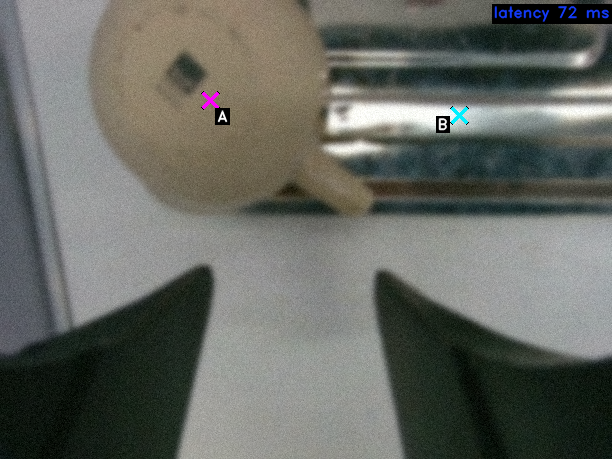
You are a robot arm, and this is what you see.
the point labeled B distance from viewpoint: 0.217 m
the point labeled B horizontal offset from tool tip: Right: 0.091 m
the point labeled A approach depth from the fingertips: 0.038 m
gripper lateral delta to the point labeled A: Left: 0.029 m
